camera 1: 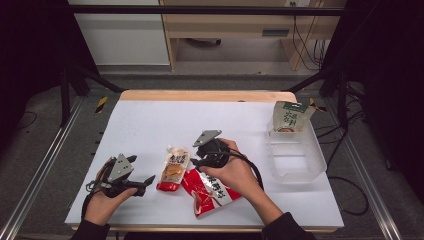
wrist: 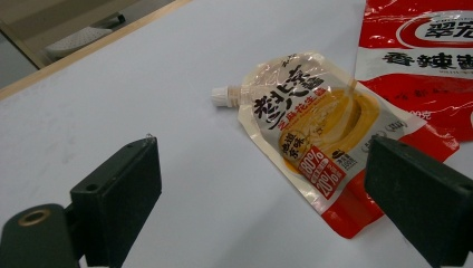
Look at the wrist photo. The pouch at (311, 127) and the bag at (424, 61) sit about 13.5 centimetres from each other.
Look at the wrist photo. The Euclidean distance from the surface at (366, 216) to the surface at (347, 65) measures 15.9 centimetres.
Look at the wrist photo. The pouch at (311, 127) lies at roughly 17.5 centimetres from the camera.
